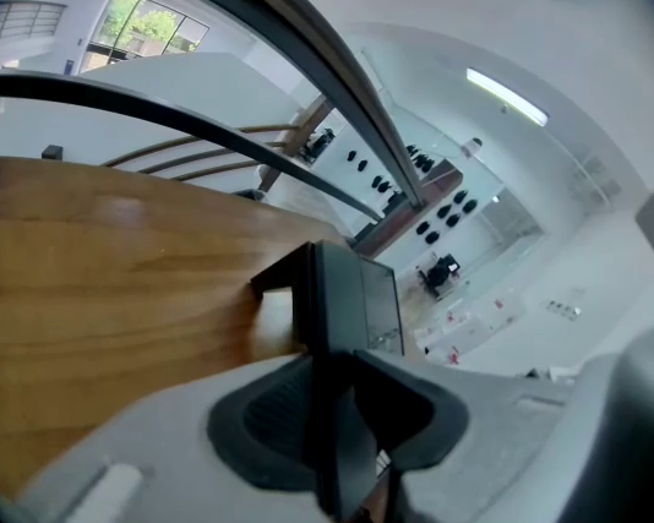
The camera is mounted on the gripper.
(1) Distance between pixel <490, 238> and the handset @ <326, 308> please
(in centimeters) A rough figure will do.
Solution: 623 centimeters
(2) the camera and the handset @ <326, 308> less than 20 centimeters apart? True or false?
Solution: true
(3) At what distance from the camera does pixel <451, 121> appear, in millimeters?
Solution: 2357 millimeters
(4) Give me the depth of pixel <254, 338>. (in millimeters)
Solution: 154 millimeters
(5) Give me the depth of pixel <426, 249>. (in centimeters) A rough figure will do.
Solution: 280 centimeters
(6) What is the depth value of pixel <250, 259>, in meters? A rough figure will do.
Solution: 0.21 meters
